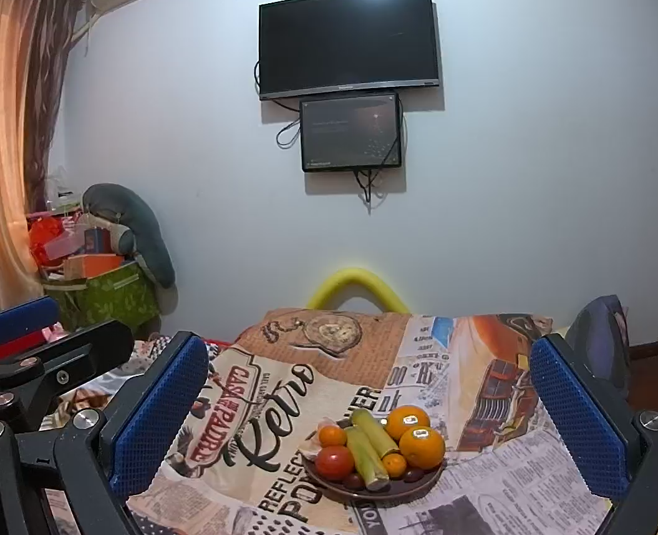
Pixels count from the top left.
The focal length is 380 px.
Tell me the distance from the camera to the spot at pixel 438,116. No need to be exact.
About 137 cm.

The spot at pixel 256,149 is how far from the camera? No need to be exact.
About 157 cm.

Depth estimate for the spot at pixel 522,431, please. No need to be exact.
About 49 cm.

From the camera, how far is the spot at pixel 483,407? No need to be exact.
About 57 cm.

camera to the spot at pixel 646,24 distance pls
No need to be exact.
About 102 cm.

